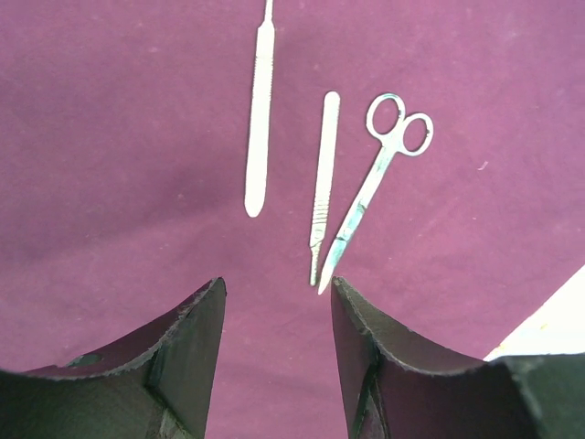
Check whether the distance from the camera to point column 398, row 15 is below 81 mm.
=> no
Which is the more distant of point column 562, row 321 and point column 294, row 121?
=> Point column 562, row 321 is farther.
How far into the scene is point column 44, row 399, counting from the camera? A rough figure will do.
=> I'd estimate 44 mm.
Verify: point column 526, row 325 has smaller depth from the camera than point column 419, row 178.
=> no
If I drew a straight line from point column 398, row 15 to point column 526, row 325, how long would it be? A rough figure will do.
=> I'd say 337 mm.
Can you tell how far point column 415, row 201 is from the camera? A rough figure will do.
=> That's 253 mm.
How far apart, point to point, are point column 415, row 201 and point column 562, row 321? A rough figure will do.
=> Close to 287 mm.
